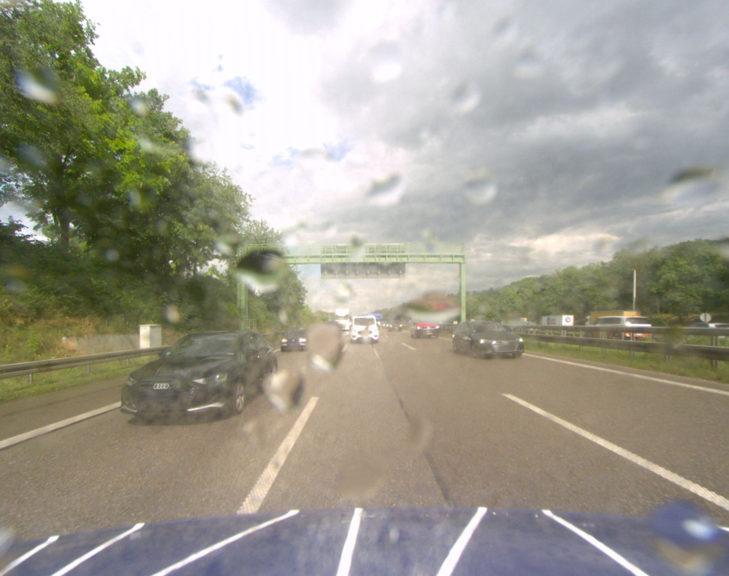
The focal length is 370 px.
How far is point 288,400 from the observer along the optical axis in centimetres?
764

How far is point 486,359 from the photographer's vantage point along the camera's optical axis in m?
14.3

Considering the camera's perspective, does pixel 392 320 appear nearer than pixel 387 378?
No

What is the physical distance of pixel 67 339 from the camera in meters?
14.5

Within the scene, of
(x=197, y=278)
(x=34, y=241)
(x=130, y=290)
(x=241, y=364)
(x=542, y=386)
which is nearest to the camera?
(x=241, y=364)

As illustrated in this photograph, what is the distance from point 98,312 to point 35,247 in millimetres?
4575

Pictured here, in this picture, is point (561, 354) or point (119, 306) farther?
point (119, 306)

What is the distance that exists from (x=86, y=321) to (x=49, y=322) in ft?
4.35

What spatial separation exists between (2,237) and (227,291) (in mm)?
25111

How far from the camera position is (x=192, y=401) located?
526cm

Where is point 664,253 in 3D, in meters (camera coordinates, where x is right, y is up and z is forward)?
(62.94, 7.01, 78.91)

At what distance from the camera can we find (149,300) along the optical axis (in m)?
22.7

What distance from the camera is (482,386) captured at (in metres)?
8.58

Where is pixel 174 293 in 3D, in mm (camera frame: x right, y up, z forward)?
(-14155, -436, 27068)

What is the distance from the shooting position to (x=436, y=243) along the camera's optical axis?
112 feet

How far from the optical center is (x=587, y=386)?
8439 mm

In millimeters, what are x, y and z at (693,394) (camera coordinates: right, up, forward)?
(6626, -2154, 7287)

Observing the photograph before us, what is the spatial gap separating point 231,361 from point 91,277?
17.0m

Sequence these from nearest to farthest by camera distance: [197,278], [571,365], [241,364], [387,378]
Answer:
1. [241,364]
2. [387,378]
3. [571,365]
4. [197,278]

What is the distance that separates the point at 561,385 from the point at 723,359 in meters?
3.51

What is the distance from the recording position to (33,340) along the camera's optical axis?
504 inches

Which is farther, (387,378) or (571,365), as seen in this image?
(571,365)

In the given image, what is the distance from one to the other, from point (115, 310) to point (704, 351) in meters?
23.9
